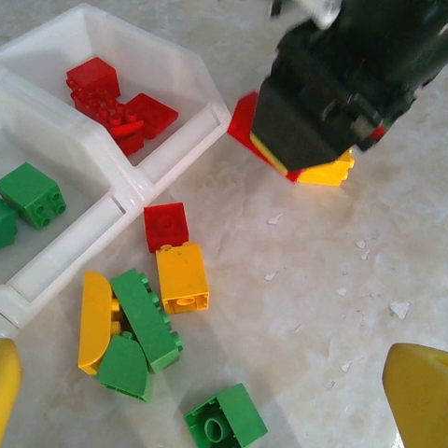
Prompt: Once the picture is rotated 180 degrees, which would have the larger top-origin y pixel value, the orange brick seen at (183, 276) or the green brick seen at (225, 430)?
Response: The orange brick

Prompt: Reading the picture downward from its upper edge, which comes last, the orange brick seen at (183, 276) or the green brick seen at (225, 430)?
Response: The green brick

